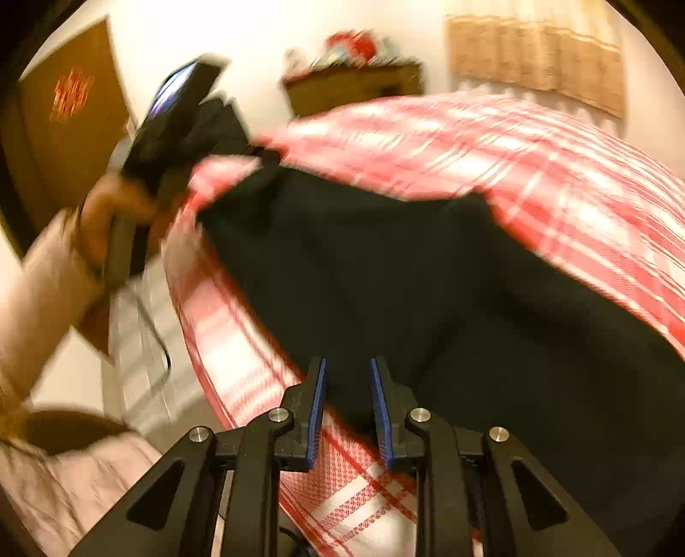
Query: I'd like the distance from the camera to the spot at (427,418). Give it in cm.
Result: That's 7 centimetres.
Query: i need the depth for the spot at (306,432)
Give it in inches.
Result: It's about 3 inches away.
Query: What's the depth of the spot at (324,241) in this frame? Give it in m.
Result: Roughly 0.18 metres.
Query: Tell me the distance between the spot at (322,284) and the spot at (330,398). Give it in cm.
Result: It comes to 7 centimetres.
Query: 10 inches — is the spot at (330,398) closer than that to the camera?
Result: Yes
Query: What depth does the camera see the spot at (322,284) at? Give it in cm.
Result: It's roughly 17 centimetres from the lens.
